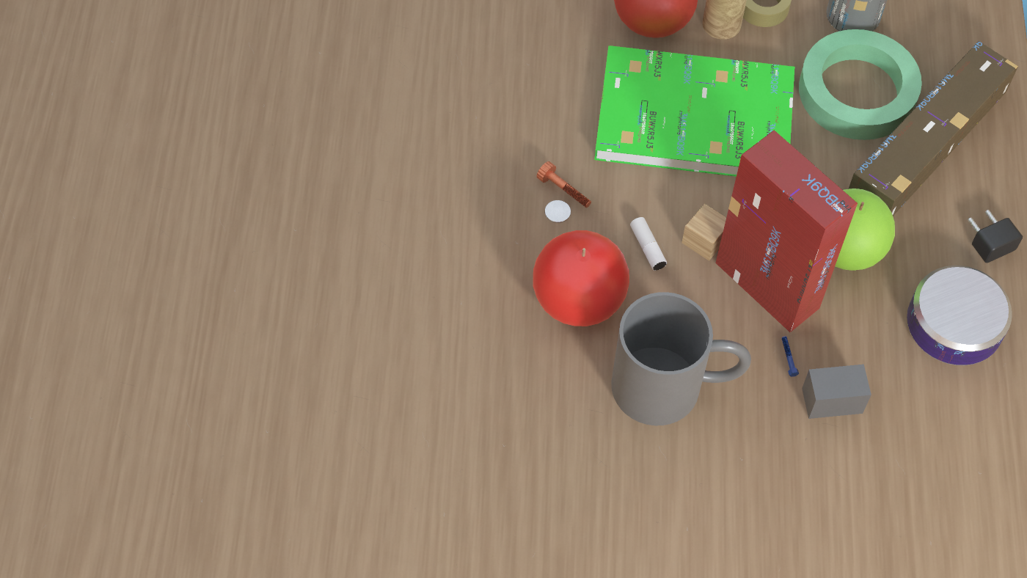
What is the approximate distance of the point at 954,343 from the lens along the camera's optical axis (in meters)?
1.451

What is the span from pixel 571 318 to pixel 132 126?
1.519 ft

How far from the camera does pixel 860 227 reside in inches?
57.95

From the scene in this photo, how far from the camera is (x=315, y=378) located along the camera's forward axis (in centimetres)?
146.2

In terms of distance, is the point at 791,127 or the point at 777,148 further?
the point at 791,127

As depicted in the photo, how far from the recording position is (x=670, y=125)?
5.179 ft

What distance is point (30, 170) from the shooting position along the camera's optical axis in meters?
1.561

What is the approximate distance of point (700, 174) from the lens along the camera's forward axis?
1.573 meters

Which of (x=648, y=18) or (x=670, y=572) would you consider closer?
(x=670, y=572)

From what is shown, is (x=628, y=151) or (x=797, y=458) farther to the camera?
(x=628, y=151)

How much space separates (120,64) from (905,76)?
745mm

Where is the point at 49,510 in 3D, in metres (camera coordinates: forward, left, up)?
(1.397, 0.381, -0.182)

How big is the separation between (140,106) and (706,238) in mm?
546

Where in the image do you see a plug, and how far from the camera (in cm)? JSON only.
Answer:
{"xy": [995, 238], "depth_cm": 151.4}

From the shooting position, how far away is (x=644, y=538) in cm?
139.5

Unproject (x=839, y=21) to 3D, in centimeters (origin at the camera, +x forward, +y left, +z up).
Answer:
(164.3, -31.5, 25.8)

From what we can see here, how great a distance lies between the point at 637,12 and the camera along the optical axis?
1601mm

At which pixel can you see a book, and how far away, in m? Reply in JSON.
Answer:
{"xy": [689, 109], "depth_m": 1.588}

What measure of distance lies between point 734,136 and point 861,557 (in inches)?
16.23
